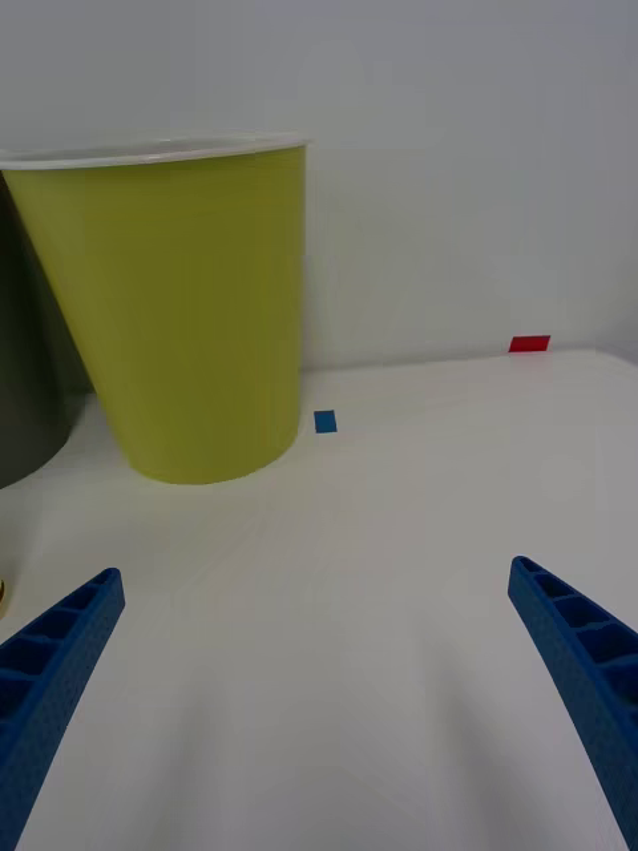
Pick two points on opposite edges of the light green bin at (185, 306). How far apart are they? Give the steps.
Physical span: about 28.2 cm
Edge pixels: (152, 143), (171, 481)
Apparent span = sqrt((171 - 152)^2 + (481 - 143)^2) = 339 px
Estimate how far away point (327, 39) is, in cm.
40.7
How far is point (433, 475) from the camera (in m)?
0.405
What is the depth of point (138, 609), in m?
0.309
